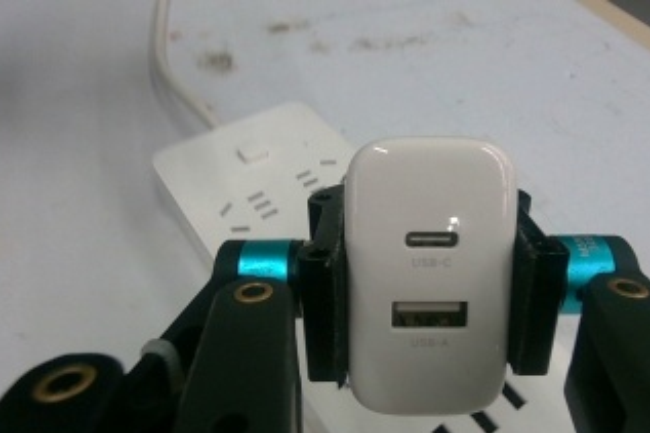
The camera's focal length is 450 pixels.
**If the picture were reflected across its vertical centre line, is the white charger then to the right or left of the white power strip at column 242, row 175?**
left

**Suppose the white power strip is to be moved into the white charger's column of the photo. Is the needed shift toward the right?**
yes

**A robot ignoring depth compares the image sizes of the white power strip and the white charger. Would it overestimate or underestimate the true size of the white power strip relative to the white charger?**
underestimate

